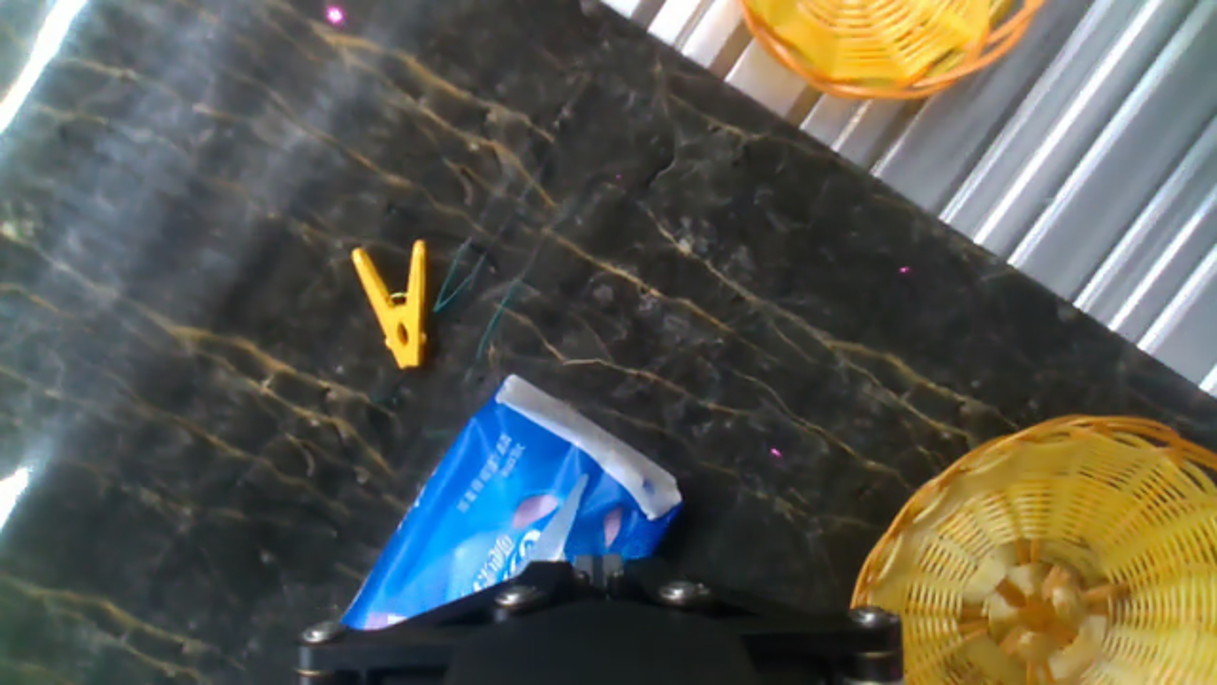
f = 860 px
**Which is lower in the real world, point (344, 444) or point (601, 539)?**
point (344, 444)

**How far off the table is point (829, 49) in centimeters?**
roughly 2.1 centimetres

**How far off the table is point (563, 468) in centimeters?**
roughly 4.4 centimetres

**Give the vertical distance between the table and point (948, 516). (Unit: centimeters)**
roughly 1.9 centimetres

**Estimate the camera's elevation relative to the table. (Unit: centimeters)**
roughly 38.8 centimetres

